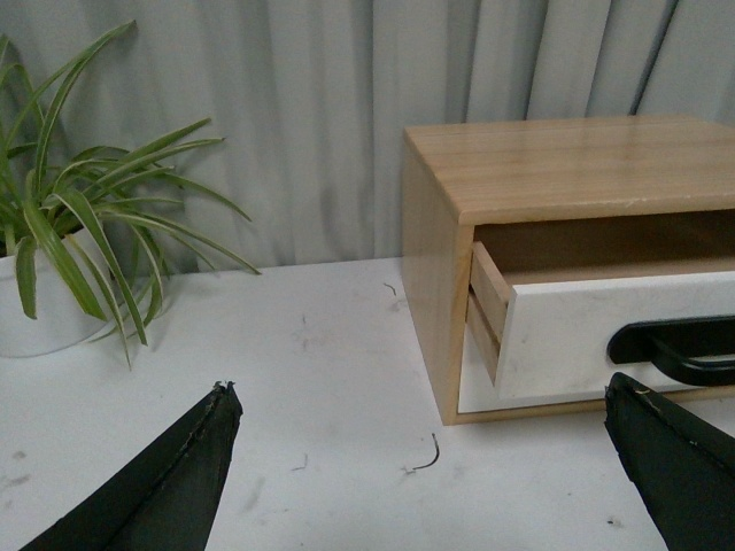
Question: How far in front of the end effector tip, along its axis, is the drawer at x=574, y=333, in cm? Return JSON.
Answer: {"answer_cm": 13.3}

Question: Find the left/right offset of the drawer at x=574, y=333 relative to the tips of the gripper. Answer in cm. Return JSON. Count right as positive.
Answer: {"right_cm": 11.0}

